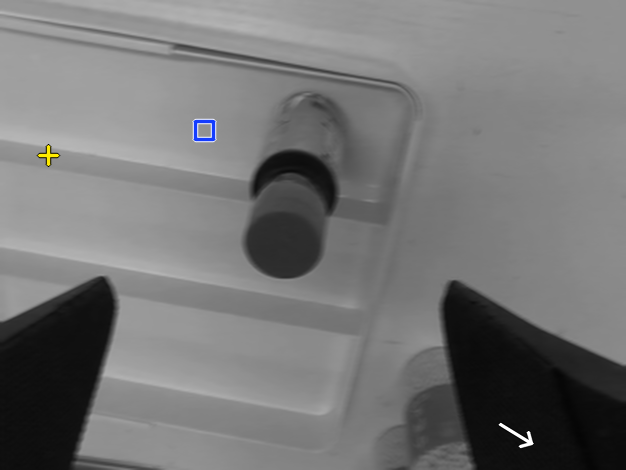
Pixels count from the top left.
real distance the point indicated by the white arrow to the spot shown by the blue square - 27.7cm.
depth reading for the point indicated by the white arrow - 9.3cm.
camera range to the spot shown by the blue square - 33.1cm.
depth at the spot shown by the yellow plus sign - 34.2cm.
